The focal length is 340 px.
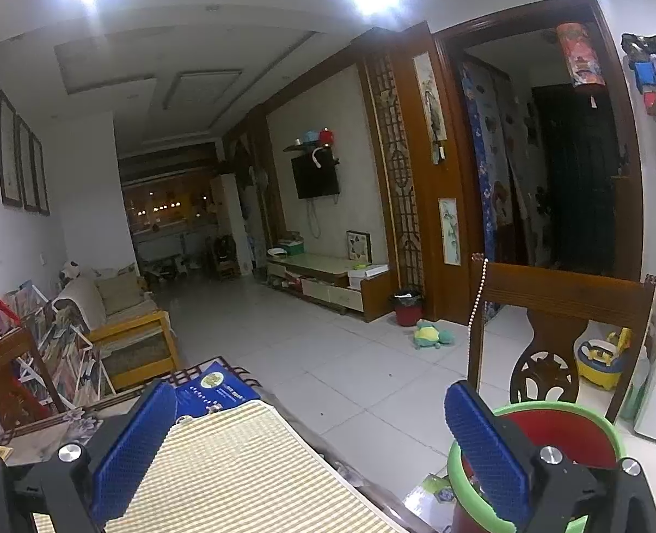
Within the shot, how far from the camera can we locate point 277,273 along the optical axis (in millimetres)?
4026

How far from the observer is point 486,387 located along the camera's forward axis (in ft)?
5.355

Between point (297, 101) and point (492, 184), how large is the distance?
7.516 feet

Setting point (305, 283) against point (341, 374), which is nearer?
point (341, 374)

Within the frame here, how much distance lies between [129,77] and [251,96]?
173.2 cm

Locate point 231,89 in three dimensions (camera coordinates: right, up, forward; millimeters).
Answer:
(-1074, 2056, 3343)

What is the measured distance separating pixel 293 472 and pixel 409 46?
8.799 feet

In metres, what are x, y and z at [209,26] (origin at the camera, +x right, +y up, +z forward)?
(-0.841, 1.811, 1.904)

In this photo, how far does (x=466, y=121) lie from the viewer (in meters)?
2.074

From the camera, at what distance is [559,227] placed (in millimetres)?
3244

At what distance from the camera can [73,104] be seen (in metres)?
2.130

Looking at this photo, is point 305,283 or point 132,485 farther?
point 305,283

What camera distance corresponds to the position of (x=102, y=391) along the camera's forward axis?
1.399 metres

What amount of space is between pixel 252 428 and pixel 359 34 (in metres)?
2.928

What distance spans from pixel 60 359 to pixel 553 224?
4.595 metres

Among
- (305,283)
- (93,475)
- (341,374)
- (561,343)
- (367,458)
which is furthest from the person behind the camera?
(305,283)

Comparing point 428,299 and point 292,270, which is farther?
point 292,270

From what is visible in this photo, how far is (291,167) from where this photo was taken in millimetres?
3903

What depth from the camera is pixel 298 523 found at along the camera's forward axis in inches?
12.73

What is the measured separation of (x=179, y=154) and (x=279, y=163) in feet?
7.900

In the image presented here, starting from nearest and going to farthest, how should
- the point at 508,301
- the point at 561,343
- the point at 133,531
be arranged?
1. the point at 133,531
2. the point at 561,343
3. the point at 508,301

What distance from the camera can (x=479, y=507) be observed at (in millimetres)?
254

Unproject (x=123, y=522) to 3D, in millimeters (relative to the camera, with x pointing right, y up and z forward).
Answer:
(-290, -363, 306)
